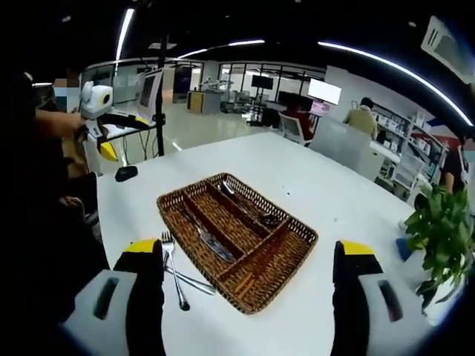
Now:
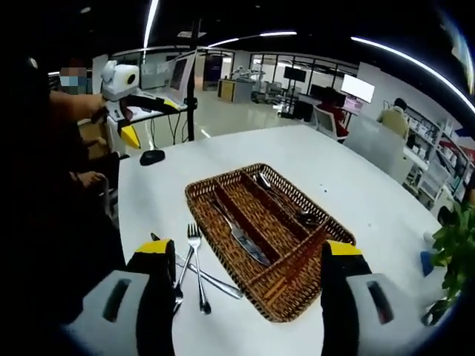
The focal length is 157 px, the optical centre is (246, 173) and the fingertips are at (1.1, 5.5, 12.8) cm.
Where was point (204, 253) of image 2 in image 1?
[178, 256]
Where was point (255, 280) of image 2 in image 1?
[224, 276]
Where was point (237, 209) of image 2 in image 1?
[203, 215]
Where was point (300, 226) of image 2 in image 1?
[262, 226]
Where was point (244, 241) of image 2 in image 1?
[212, 243]
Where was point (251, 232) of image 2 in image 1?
[218, 235]
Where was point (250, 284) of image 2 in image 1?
[220, 280]
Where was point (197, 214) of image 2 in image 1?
[169, 222]
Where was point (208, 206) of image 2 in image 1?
[179, 215]
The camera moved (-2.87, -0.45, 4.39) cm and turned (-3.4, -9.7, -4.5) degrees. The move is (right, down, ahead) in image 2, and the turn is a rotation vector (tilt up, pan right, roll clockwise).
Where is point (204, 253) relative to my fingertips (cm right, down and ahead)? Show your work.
Match in image 1: (178, 256)
Lens distortion: too large to triangulate
Depth by eye ≈ 27.9 cm
Right of the camera ≈ -8.5 cm
Down from the camera ≈ 16.3 cm
Offset = (right, down, depth) − fingertips = (-8.5, 16.3, 27.9) − (1.1, 5.5, 12.8) = (-9.6, 10.8, 15.1) cm
Between the fingers? no
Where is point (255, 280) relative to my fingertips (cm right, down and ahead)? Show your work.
Match in image 1: (224, 276)
Lens distortion: too large to triangulate
Depth by eye ≈ 21.7 cm
Right of the camera ≈ 1.5 cm
Down from the camera ≈ 18.0 cm
Offset = (right, down, depth) − fingertips = (1.5, 18.0, 21.7) − (1.1, 5.5, 12.8) = (0.4, 12.5, 8.9) cm
Between the fingers? no
